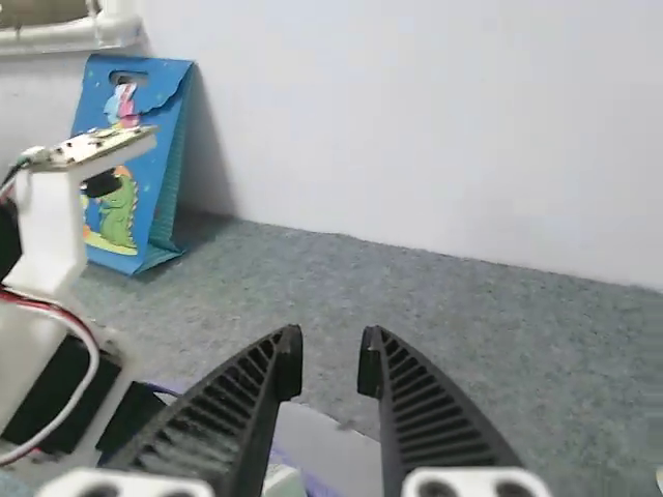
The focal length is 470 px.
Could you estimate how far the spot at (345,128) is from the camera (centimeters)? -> 52.8 cm
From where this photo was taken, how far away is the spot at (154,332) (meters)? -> 0.487 m
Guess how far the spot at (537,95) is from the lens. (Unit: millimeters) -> 416 mm
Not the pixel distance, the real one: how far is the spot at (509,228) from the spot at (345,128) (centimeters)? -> 21.0 cm
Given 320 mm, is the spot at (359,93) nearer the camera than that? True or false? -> false
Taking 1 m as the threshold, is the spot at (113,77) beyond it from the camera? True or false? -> false
